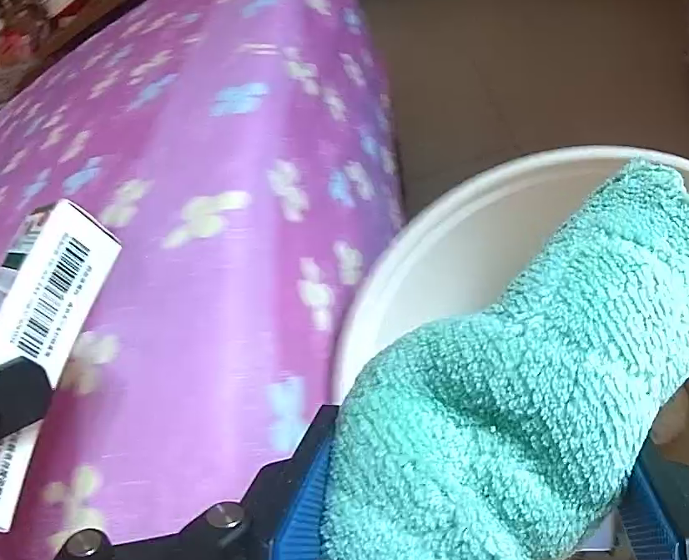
Prompt: How far away from the viewer does the spot at <304, 373> sit? Answer in a sentence.
Response: Measured from the camera, the spot at <304, 373> is 0.237 metres away.

Prompt: Give the 3D distance separating the spot at <327, 340> and the spot at <213, 85>. Answer in a sentence.
Response: The vector from the spot at <327, 340> to the spot at <213, 85> has a length of 0.197 metres.

Prompt: how much behind the spot at <153, 365> is the spot at <327, 340>
Answer in a sentence.
Response: The spot at <327, 340> is more remote from the camera than the spot at <153, 365> by 0.073 metres.

Prompt: Determine whether the spot at <177, 189> is positioned farther from the camera than the spot at <213, 85>.
Response: No

Prompt: Tell me the distance from the viewpoint to the spot at <470, 502>. Answer in a sentence.
Response: The z-distance from the camera to the spot at <470, 502> is 0.085 metres.

Prompt: Looking at this photo, what's the depth of the spot at <349, 481>? Answer in a sentence.
Response: Measured from the camera, the spot at <349, 481> is 0.094 metres away.

Prompt: In the actual world, the spot at <470, 502> is how far from the spot at <349, 481>? Answer in a sentence.
Response: The distance of the spot at <470, 502> from the spot at <349, 481> is about 0.024 metres.

